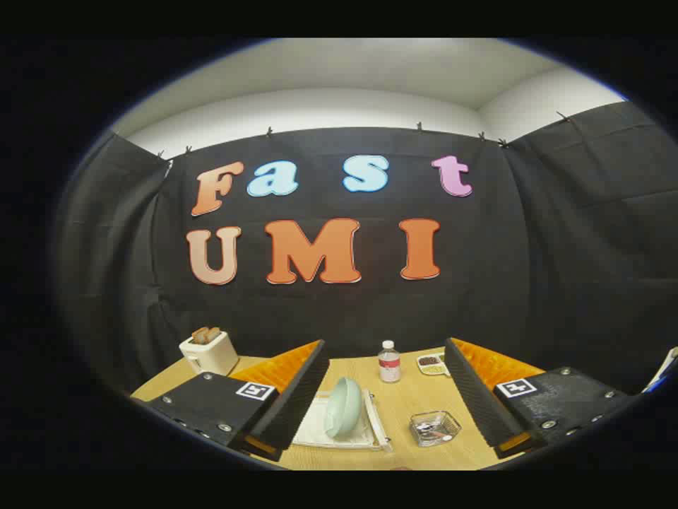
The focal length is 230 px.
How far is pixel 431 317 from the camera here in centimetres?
80.7

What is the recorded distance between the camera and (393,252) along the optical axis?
81.8 centimetres

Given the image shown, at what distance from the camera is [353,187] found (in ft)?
2.71

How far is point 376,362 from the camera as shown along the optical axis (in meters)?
0.74

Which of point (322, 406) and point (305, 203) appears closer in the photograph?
point (322, 406)

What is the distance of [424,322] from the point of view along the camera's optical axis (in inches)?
31.79

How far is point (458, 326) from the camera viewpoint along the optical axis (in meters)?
0.80

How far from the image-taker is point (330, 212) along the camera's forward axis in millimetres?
830

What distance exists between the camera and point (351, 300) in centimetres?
82.3

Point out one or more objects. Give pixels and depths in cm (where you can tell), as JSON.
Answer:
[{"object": "toaster", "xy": [210, 351], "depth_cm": 56.7}, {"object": "clear basket", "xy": [434, 427]}, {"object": "bottle", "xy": [389, 361], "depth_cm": 54.4}, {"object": "pale green plate", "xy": [344, 406]}, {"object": "snack tray", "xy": [432, 363], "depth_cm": 65.0}, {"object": "table", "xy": [407, 402], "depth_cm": 46.2}]

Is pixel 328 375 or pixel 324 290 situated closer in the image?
pixel 328 375

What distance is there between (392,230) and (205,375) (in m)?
0.80

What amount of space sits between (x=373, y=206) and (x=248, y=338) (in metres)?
0.77

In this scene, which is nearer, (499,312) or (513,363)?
(513,363)

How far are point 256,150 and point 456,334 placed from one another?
1.21 m

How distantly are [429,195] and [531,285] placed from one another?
0.66 metres

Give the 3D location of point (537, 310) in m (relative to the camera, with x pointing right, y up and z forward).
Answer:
(0.862, -0.283, 0.714)

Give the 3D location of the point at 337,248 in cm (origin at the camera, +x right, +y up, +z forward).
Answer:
(-0.5, 2.5, 82.7)
